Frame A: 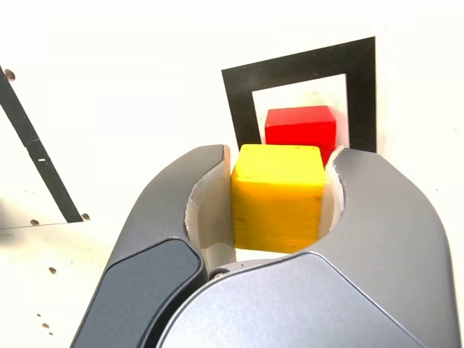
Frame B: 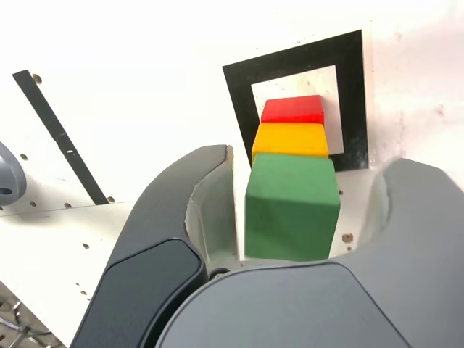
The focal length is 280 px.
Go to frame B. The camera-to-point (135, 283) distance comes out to 0.064 m.
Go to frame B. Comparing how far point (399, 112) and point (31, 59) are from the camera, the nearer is point (399, 112).
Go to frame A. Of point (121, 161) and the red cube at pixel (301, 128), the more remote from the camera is point (121, 161).
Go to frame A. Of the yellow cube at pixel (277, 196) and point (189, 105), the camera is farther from point (189, 105).
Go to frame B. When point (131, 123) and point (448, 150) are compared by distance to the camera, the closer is point (448, 150).
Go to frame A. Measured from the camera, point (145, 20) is 0.188 m away.
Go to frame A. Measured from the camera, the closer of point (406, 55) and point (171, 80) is point (406, 55).
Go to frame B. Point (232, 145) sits 0.246 m from the camera.
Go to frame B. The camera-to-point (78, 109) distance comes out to 0.259 m.
